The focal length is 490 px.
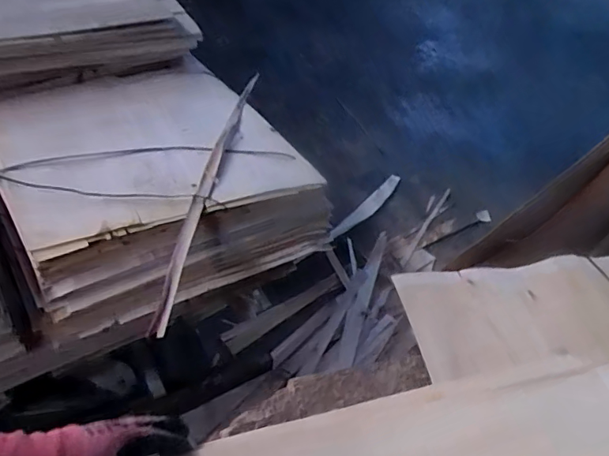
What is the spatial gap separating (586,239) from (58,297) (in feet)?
4.09

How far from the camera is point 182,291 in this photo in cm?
100.6

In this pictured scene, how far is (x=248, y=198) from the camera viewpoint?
1090 mm

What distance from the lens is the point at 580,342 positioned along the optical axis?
2.360 feet

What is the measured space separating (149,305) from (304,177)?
1.501 feet

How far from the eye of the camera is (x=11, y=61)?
1.14m

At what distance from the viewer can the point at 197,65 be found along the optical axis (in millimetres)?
1426

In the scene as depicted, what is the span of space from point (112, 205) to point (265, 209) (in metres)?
0.32

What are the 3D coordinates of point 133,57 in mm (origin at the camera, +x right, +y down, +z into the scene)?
(-448, -449, 1302)

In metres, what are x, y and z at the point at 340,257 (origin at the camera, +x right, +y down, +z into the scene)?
(0.139, 0.115, 1.873)

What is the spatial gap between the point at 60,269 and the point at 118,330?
16.6 centimetres

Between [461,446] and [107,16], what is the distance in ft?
4.15

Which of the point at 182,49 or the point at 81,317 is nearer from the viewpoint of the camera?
the point at 81,317

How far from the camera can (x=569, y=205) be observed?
1.21 meters

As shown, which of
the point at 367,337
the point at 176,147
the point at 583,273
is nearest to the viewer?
the point at 583,273

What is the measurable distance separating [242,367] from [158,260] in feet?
1.47

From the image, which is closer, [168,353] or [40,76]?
[40,76]

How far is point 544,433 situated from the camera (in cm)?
49.1

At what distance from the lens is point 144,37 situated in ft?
4.27

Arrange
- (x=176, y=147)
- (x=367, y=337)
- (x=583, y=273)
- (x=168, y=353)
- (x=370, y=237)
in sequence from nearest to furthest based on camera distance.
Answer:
1. (x=583, y=273)
2. (x=176, y=147)
3. (x=168, y=353)
4. (x=367, y=337)
5. (x=370, y=237)

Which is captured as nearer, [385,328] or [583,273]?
[583,273]

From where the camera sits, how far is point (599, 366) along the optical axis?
0.56 meters

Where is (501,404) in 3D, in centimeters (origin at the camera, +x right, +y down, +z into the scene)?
(21.5, 19.3, 51.9)
